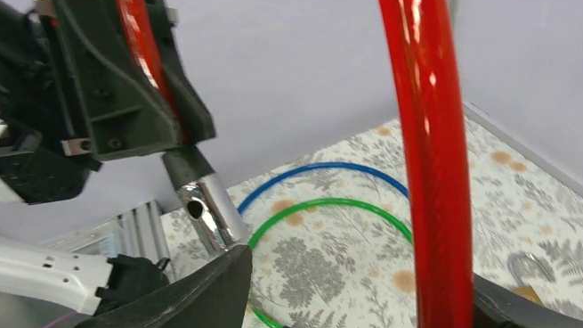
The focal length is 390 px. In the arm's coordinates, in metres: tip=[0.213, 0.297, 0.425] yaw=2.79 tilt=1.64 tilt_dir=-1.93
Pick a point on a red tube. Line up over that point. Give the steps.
Red tube: pixel (412, 5)
Where the gripper would land: below the image
Gap right in the image ≈ 0.025 m
Gap up in the image ≈ -0.024 m (measured parallel to the ground, though from here the point appears above the landing spot)
Image right, in the arm's axes = (cos(yaw), sin(yaw)) = (cos(2.79), sin(2.79)) = (-0.939, 0.344)
Image up, in the arm's axes = (-sin(yaw), cos(yaw)) = (-0.344, -0.939)
Move = gap right × image right + gap up × image up = 0.025 × (-0.939, 0.344) + (-0.024) × (-0.344, -0.939) = (-0.015, 0.031) m
Goal = tip + move = (0.213, 0.297) + (-0.015, 0.031) = (0.198, 0.328) m
Length of the move = √((-0.015)² + 0.031²) = 0.034 m
Already lined up (within 0.02 m)? 0.034 ≥ 0.02, so no
